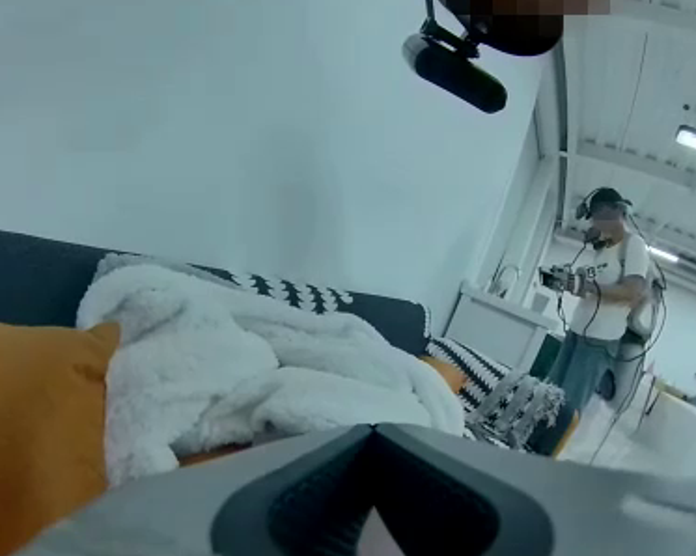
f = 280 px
please estimate depth for the standing person near (607, 284)
Roughly is fine. Write numbers in words.

nine hundred sixty-seven millimetres

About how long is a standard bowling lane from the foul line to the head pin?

About 18 metres (60 feet).

Quick one: depth of the surface at (487, 370)? Roughly is fine. Write numbers in words.

eight hundred seventeen millimetres

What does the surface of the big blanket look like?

It looks soft and fluffy, with thick folds.

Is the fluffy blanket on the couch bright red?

No, the fluffy blanket is white.

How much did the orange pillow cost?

Can't tell from the photo.

How far into the scene is the surface at (241, 306), counting from the camera? Roughly is fine. Write numbers in words.

three hundred fifty-one millimetres

